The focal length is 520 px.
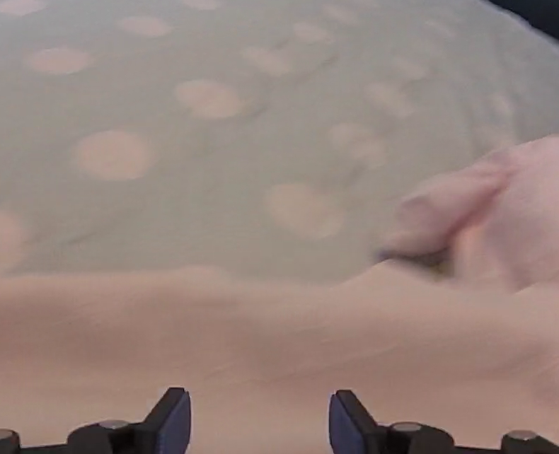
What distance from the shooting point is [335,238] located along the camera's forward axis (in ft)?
1.14

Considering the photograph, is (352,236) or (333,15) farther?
(333,15)

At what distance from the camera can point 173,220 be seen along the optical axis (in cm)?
31.2

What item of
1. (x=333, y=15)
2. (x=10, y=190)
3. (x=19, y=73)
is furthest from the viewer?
(x=333, y=15)

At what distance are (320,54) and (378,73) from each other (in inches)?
2.77

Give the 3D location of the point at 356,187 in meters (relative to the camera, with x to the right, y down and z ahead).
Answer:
(0.058, -0.030, 0.399)

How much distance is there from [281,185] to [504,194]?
0.17m

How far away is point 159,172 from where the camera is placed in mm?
339

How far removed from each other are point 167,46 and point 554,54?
1.00 meters

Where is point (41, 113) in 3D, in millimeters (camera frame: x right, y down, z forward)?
(-168, -84, 347)

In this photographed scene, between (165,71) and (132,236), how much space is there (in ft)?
0.66

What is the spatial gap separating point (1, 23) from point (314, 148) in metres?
0.32

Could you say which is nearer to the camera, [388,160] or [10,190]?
[10,190]

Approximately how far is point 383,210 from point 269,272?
0.12 meters

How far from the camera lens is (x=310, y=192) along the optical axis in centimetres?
37.5

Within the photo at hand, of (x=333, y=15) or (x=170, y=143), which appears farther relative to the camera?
(x=333, y=15)

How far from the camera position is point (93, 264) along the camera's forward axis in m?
0.27

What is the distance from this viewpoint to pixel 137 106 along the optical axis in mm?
388

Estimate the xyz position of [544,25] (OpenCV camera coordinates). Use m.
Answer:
(1.198, -0.945, 2.086)

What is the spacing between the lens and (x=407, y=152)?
18.50 inches

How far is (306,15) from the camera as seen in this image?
2.159 feet

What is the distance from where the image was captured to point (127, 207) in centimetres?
30.7

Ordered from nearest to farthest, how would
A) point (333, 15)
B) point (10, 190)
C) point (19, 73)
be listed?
1. point (10, 190)
2. point (19, 73)
3. point (333, 15)
